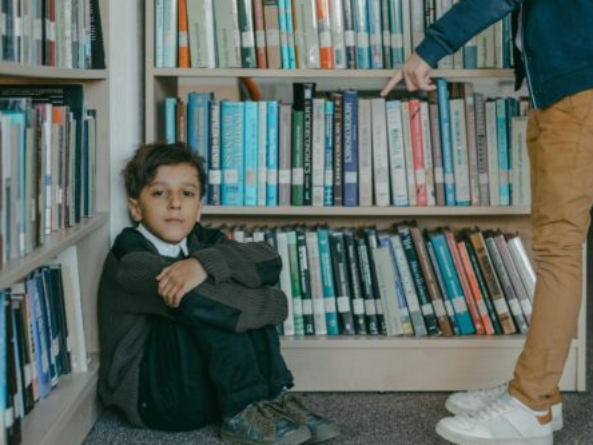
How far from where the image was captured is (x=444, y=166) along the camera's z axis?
2.35 meters

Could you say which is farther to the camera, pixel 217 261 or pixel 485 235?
pixel 485 235

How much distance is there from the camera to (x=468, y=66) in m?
2.32

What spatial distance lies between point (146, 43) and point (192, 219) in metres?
0.50

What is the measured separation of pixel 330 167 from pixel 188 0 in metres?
0.55

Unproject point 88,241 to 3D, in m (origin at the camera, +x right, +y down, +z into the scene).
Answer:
(-0.48, 0.04, 2.12)

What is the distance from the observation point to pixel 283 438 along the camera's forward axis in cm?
186

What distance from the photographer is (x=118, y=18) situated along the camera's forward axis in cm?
216

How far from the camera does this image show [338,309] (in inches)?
92.3

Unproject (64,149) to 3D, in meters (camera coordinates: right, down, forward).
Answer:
(-0.48, -0.15, 1.89)

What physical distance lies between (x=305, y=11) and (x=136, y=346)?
3.05 ft

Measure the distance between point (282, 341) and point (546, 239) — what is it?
0.71 m

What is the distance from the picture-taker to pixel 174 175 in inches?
82.9

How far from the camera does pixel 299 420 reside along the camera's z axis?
1.93m

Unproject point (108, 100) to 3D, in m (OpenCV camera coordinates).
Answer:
(-0.44, -0.28, 2.11)

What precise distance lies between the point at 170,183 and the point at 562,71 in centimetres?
89

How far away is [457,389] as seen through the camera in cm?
233

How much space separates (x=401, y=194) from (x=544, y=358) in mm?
600

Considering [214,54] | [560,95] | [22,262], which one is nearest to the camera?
[22,262]

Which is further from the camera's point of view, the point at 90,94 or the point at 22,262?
the point at 90,94

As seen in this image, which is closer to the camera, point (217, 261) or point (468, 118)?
point (217, 261)

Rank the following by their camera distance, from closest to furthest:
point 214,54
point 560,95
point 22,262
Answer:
point 22,262, point 560,95, point 214,54

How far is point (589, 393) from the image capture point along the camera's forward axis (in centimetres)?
234
